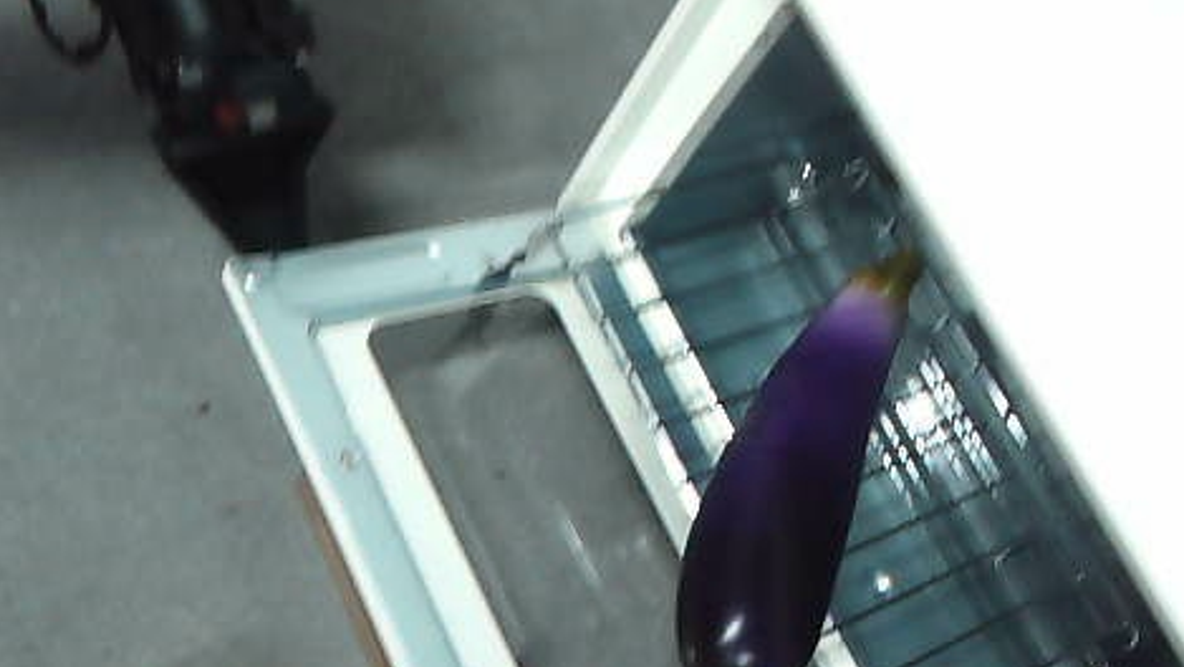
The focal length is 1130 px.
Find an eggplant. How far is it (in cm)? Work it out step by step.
Position in the image: (788, 488)
Opposite edges: (723, 451), (860, 489)
Apparent size = √((860 - 723)² + (489 - 451)²) = 142 px
True size ≈ 4.8 cm
Distance from the camera = focal length · true size / apparent size = 1130 · 4.8 / 142 = 38.2 cm
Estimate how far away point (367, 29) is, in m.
0.53
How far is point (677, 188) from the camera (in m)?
0.44
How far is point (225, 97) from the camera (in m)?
0.35
